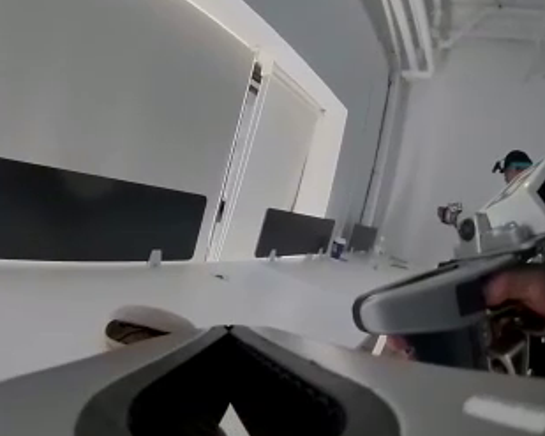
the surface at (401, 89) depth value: 3104 mm.
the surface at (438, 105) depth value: 3036 mm.
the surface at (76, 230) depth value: 568 mm.
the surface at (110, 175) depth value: 783 mm.
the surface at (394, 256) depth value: 3075 mm.
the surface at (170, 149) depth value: 959 mm.
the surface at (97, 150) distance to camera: 727 mm.
